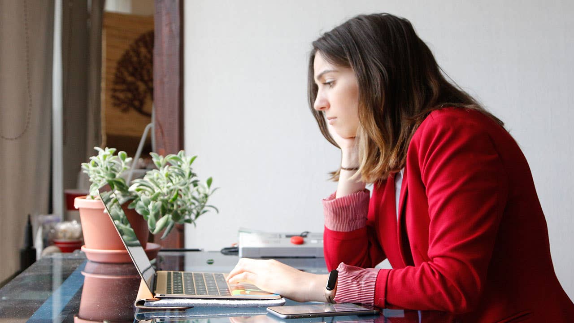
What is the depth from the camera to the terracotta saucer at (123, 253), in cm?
124.2
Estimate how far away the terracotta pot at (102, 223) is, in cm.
124.5
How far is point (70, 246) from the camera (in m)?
2.41
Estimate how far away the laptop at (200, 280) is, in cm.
94.0
